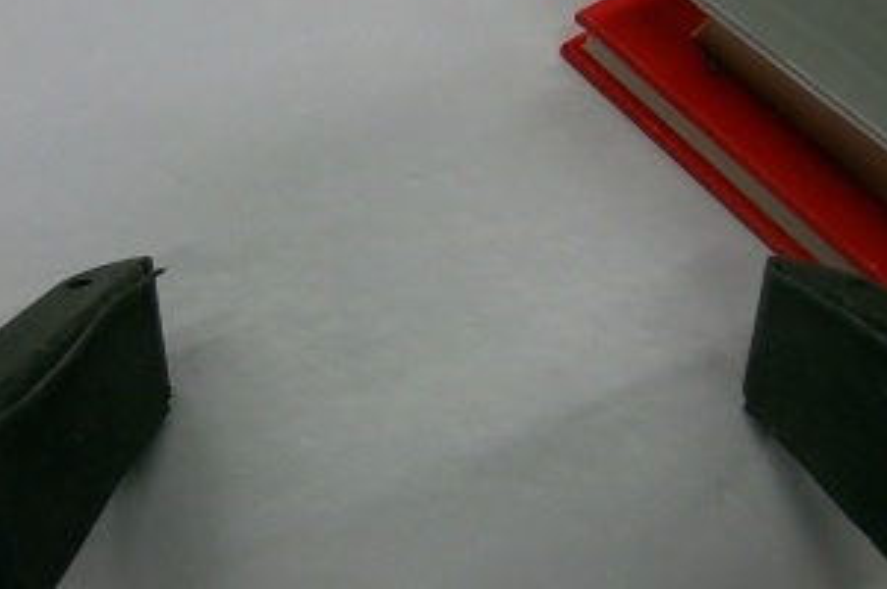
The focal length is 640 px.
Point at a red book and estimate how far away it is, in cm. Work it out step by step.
Pixel: (803, 204)
Endpoints: (759, 234), (827, 160)
Size in pixels = √((827 − 759)² + (234 − 160)²) = 100 px
Physical size ≈ 1.6 cm
Depth = focal length × physical size ÷ size in pixels = 640 × 1.6 ÷ 100 = 10.2 cm
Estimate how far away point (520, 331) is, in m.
0.104
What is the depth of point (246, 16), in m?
0.137
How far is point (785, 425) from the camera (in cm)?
8.0
